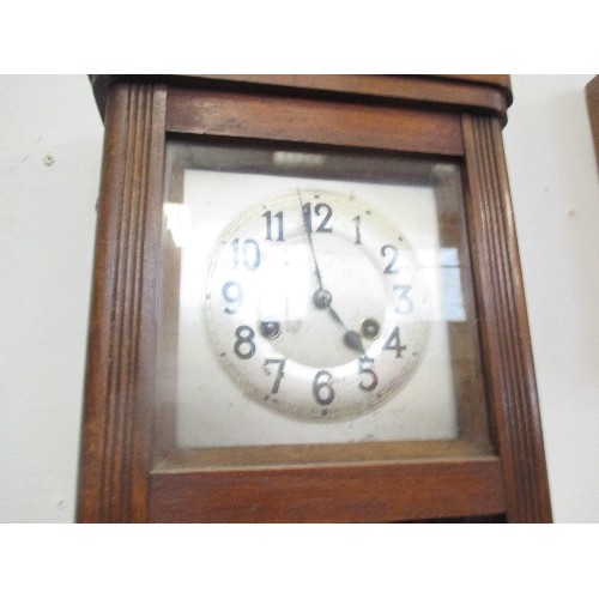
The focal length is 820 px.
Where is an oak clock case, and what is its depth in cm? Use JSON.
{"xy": [307, 306], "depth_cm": 59.5}
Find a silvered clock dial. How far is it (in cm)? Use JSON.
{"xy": [315, 303], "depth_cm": 59.7}
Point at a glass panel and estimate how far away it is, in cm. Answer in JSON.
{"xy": [315, 300], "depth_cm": 59.8}
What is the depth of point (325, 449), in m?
0.57
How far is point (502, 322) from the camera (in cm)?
58.3
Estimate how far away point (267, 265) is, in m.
0.60
